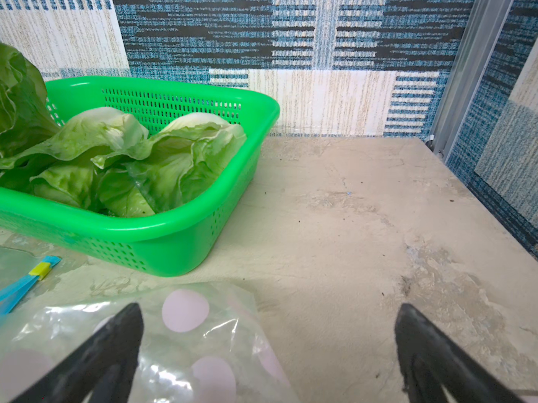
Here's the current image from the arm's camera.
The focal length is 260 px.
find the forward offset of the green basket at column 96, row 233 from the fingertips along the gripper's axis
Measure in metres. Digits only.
0.073

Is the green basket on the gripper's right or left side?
left

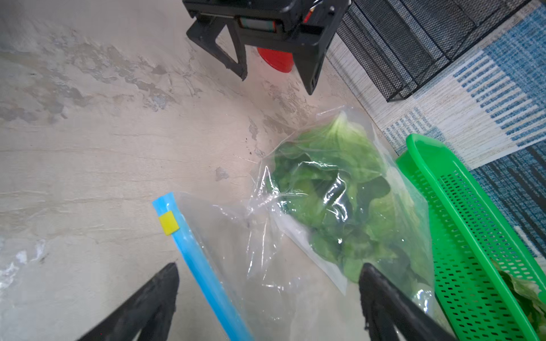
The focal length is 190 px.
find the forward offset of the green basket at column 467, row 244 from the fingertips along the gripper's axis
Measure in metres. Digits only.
0.141

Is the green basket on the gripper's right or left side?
right

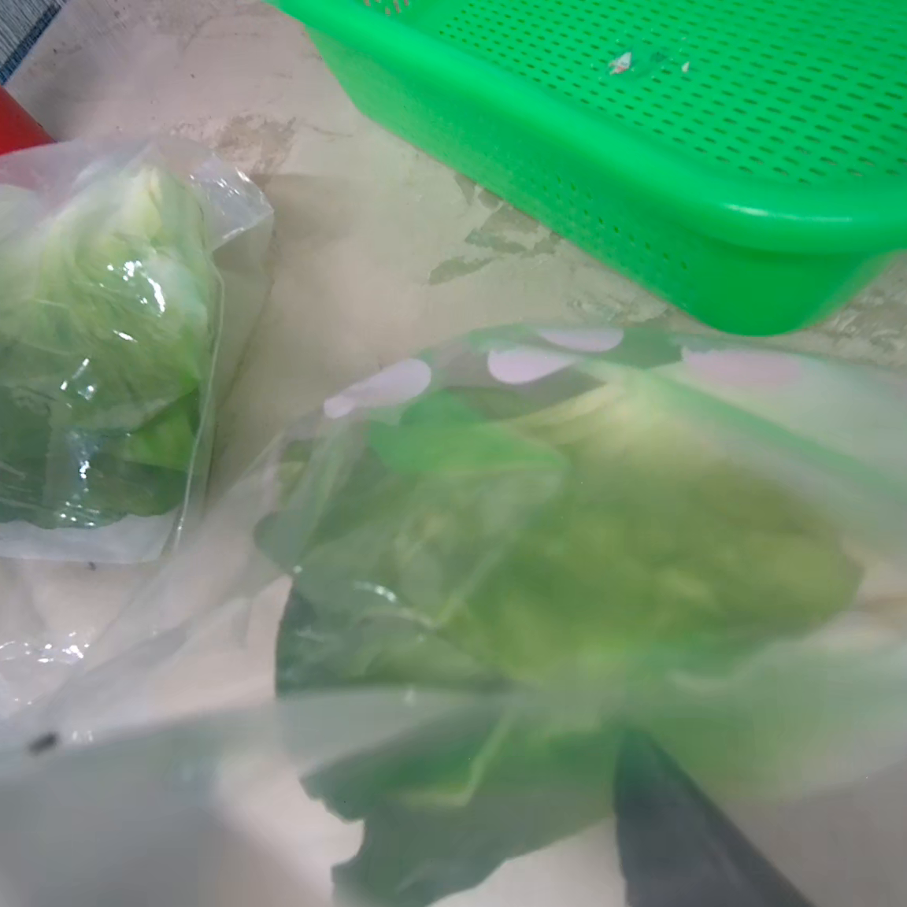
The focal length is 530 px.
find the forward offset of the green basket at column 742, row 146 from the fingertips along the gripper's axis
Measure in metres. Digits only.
0.226

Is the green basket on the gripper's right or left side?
right

